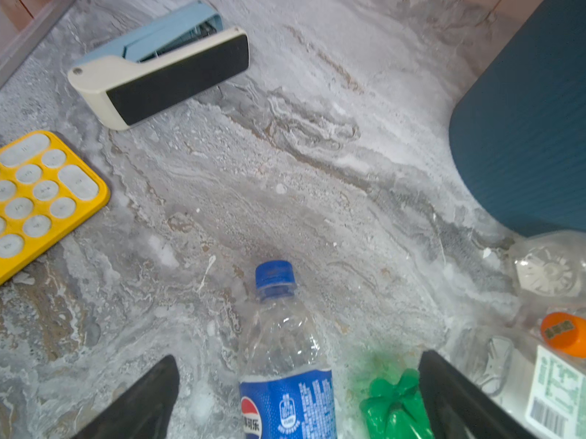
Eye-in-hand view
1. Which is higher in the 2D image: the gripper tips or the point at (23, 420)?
In the 2D image, the gripper tips appear higher than the point at (23, 420).
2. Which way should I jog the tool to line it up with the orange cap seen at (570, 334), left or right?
Going by the photo, right.
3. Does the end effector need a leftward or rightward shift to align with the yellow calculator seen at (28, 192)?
Left!
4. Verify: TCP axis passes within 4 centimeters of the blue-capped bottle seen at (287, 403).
no
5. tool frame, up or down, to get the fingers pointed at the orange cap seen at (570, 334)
Go down.
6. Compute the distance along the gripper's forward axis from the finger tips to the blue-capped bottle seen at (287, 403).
Roughly 2.6 centimeters ahead of the tips.
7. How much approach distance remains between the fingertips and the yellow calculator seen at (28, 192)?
12.2 centimeters forward.
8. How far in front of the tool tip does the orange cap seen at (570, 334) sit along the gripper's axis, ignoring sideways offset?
Roughly 7.4 centimeters.
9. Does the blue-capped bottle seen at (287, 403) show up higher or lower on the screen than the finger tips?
The blue-capped bottle seen at (287, 403) is lower in the image.
